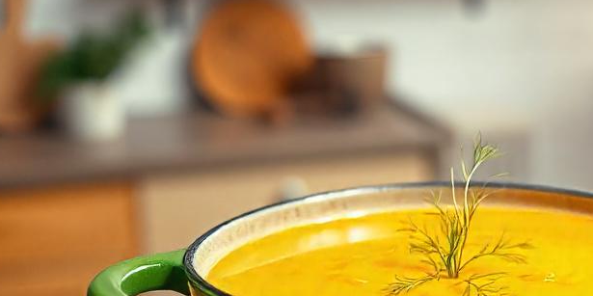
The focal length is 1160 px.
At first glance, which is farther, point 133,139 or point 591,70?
point 591,70

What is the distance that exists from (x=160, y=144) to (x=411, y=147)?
56cm

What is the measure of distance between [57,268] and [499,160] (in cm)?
104

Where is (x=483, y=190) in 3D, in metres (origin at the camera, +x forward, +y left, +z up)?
(0.79, -0.13, -0.03)

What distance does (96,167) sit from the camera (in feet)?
8.22

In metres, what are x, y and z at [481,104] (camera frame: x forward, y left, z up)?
(3.26, -0.52, 0.12)

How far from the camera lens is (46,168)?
2498mm

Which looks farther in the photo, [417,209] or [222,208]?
[222,208]

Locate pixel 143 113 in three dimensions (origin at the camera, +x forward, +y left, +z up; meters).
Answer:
(3.06, 0.39, 0.09)

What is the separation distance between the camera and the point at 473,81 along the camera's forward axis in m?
3.26

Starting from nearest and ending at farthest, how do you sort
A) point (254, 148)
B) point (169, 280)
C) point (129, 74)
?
point (169, 280) → point (254, 148) → point (129, 74)

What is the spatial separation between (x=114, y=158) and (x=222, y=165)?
23cm

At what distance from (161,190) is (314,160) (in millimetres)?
338

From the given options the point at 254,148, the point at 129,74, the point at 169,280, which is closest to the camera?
the point at 169,280

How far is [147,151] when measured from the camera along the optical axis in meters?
2.57

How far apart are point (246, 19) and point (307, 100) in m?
0.29

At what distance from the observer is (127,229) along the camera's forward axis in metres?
2.57

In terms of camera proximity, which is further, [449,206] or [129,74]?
[129,74]

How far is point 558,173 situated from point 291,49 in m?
0.90

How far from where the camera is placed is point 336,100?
281cm

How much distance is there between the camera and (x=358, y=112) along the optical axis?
110 inches

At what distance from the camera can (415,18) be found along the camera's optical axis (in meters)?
3.19

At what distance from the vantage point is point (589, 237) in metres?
0.73
